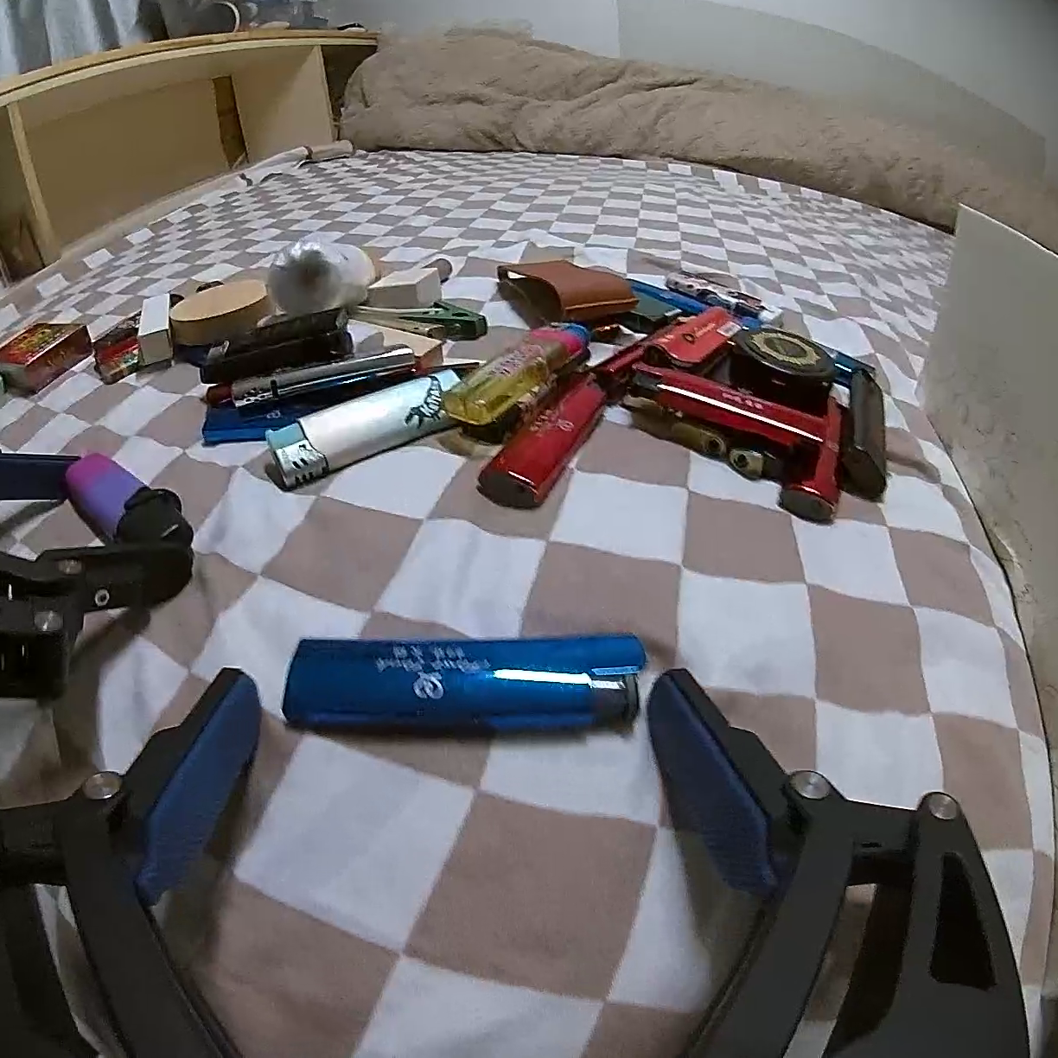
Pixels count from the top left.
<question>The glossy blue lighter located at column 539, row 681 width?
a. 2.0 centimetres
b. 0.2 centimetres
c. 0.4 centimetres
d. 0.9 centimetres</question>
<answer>a.</answer>
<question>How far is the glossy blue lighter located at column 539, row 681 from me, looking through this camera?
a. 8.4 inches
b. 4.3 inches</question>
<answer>b.</answer>
